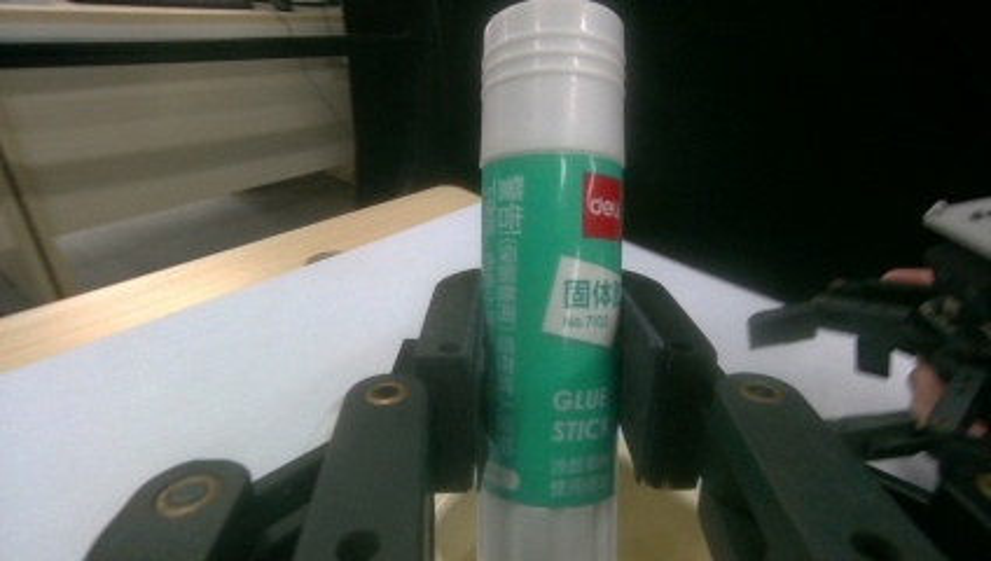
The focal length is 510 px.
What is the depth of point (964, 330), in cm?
25.1
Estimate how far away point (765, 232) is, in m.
0.797
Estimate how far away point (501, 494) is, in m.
0.087
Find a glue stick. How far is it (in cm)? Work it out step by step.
Position in the image: (552, 59)
Opposite edges: (483, 280), (619, 280)
Size in pixels = 619 - 483 = 136 px
Actual size ≈ 2.4 cm
Distance from the camera = focal length × actual size / size in pixels = 510 × 2.4 / 136 = 9.0 cm
